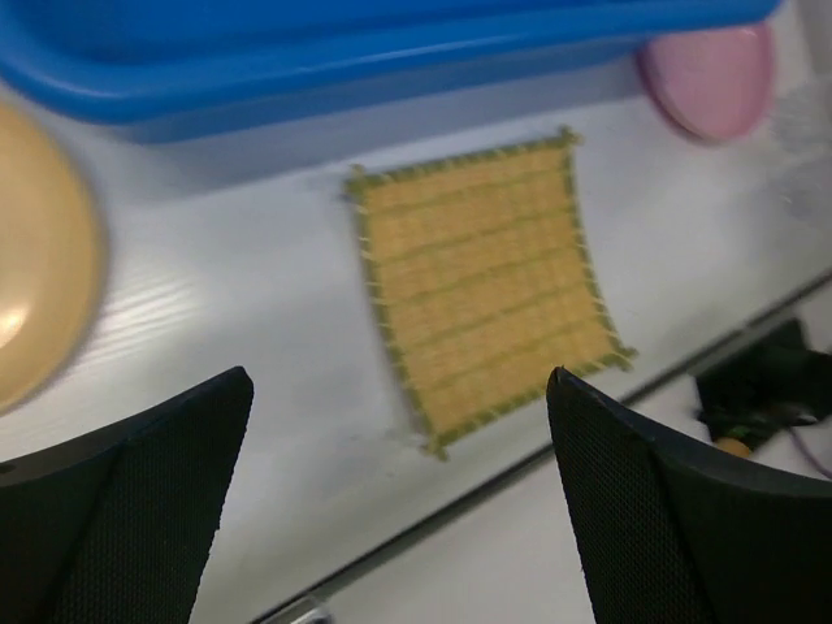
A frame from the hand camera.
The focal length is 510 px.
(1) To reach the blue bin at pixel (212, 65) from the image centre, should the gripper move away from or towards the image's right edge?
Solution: away from
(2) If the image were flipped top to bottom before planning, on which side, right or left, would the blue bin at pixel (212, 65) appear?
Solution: left
